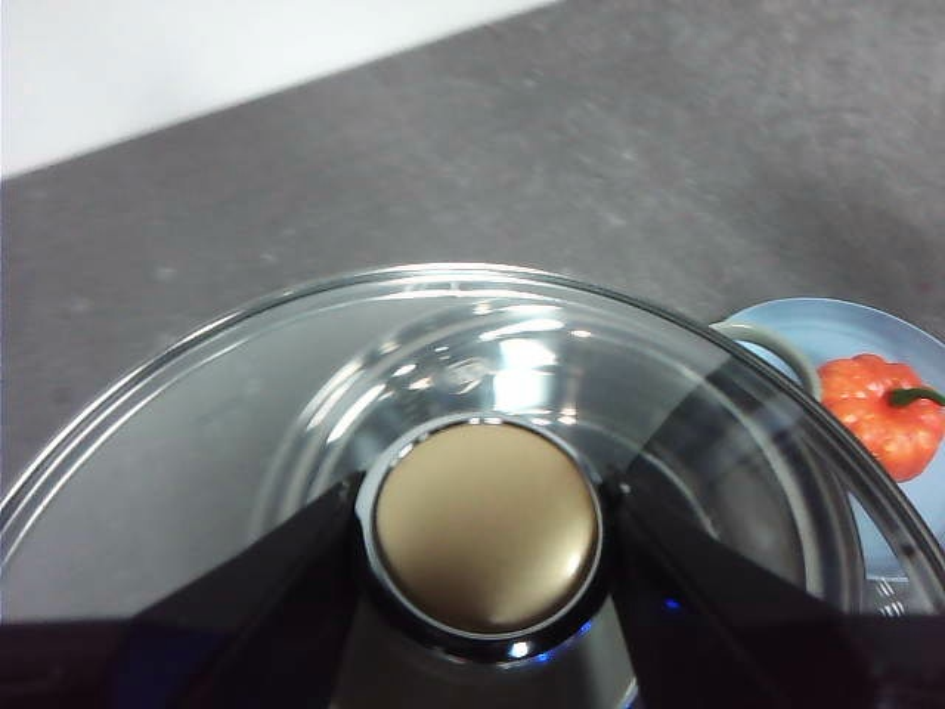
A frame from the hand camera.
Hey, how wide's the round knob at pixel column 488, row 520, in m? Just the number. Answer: 0.035
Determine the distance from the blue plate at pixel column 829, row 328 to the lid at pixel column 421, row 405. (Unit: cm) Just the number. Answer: 41.7
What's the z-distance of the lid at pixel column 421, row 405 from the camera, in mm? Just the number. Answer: 178
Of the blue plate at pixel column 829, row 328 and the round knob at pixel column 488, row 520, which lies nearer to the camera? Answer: round knob
